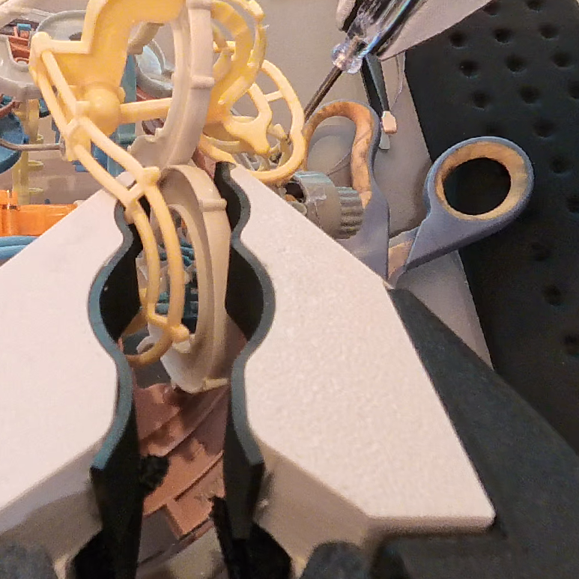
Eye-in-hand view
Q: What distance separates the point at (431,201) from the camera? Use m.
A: 0.280
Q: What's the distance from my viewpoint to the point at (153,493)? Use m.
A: 0.145
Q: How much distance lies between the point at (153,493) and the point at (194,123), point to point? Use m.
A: 0.087
